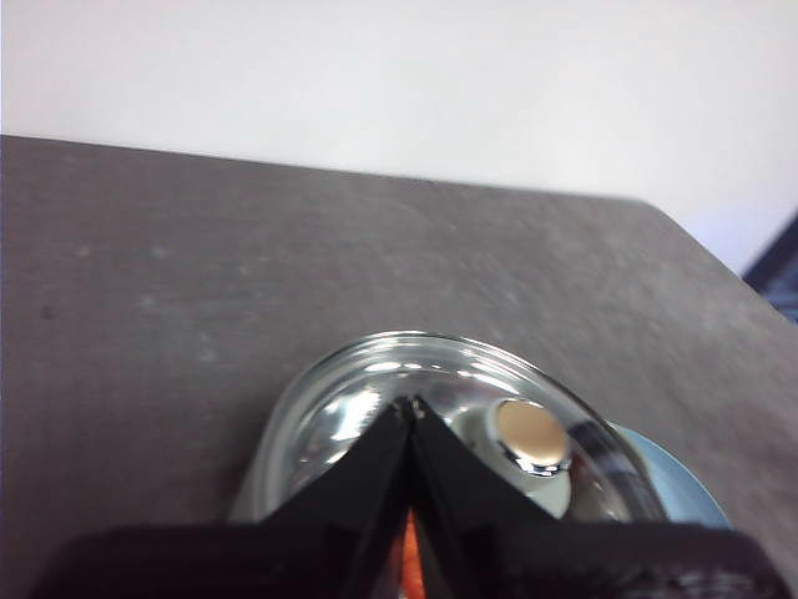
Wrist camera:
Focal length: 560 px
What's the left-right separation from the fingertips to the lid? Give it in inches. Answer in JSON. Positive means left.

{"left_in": -2.3}

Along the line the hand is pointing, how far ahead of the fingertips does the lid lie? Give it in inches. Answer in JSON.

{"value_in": 4.8}

